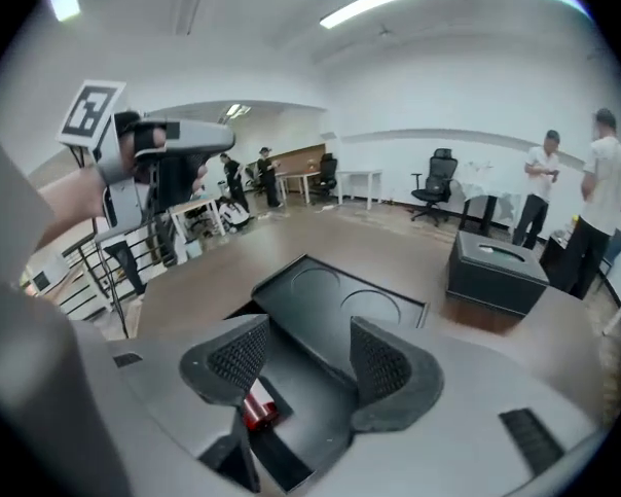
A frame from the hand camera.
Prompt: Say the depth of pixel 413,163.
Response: roughly 2.63 meters

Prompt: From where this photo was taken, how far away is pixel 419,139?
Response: roughly 2.31 meters

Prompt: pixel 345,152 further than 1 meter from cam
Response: yes

